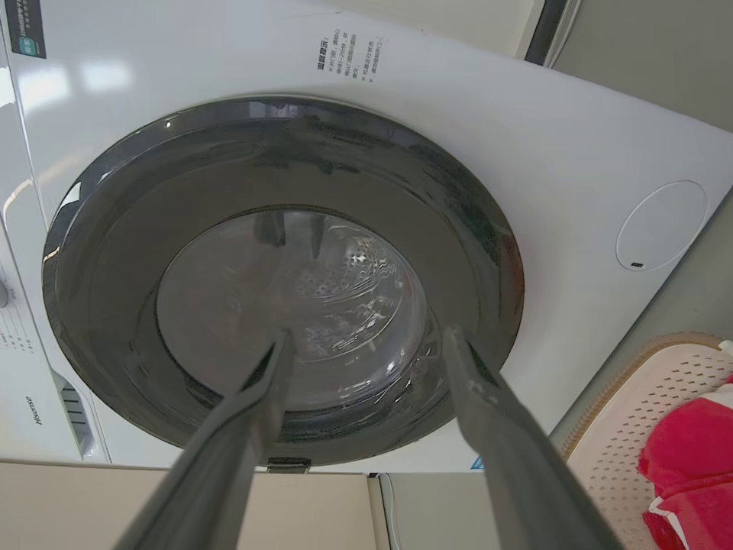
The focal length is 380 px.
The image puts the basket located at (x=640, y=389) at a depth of 318 mm.
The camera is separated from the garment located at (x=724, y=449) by 278 mm.
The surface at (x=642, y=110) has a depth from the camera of 272 mm.
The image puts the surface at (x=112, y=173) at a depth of 243 mm.
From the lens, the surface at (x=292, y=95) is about 252 mm away.
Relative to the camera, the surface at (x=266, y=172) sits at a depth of 254 mm.
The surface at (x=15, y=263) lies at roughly 295 mm from the camera.
